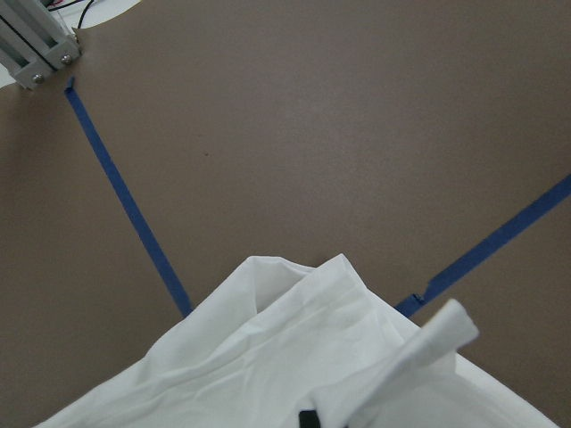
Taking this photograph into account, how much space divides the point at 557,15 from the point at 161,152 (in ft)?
1.072

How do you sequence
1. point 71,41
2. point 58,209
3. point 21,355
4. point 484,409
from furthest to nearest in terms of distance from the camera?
point 71,41 > point 58,209 > point 21,355 > point 484,409

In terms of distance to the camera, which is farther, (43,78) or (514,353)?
(43,78)

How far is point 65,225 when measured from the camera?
33.2 centimetres

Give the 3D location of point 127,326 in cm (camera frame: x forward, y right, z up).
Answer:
(28.5, -11.0, -7.9)

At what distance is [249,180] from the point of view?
1.028 ft

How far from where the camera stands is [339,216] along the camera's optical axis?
286 mm

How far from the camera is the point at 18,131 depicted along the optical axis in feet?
1.279

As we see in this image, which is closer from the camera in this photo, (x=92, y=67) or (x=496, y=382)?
(x=496, y=382)

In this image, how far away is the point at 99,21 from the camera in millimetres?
432

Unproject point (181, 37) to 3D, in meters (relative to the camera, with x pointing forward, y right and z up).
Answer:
(0.394, -0.100, 0.167)

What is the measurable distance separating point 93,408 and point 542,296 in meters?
0.279

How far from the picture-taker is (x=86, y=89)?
1.290 ft

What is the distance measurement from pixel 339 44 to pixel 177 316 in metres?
0.254

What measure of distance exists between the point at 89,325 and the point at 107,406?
61mm

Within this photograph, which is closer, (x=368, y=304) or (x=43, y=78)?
(x=368, y=304)

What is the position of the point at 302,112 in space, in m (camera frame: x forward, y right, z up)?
(0.328, 0.012, 0.079)

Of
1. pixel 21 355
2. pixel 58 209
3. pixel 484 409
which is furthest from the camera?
pixel 58 209

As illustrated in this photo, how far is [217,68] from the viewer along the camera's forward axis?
36.8 centimetres

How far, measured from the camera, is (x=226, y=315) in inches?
10.59

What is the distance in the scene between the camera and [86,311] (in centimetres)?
29.7

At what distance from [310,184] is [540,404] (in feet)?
0.619

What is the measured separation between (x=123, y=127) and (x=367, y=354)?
0.903ft
